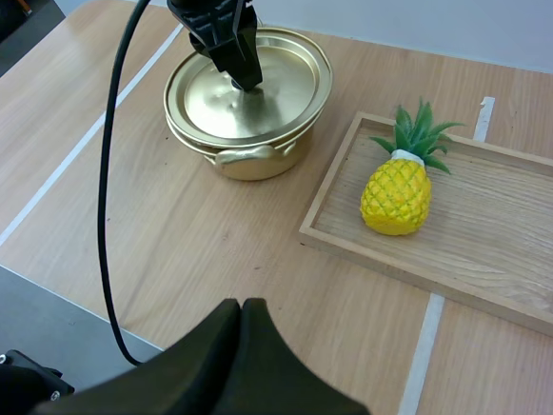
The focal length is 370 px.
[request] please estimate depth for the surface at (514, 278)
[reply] Around 30.9 centimeters.
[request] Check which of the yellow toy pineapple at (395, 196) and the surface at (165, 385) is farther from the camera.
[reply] The yellow toy pineapple at (395, 196) is more distant.
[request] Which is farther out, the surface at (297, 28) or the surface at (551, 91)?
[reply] The surface at (297, 28) is further away.
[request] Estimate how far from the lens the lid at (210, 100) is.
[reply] Maybe 37.6 centimeters.
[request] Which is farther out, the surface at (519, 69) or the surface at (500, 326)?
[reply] The surface at (519, 69) is the farther one.
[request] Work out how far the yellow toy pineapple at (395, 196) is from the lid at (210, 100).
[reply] Somewhere around 20.6 centimeters.
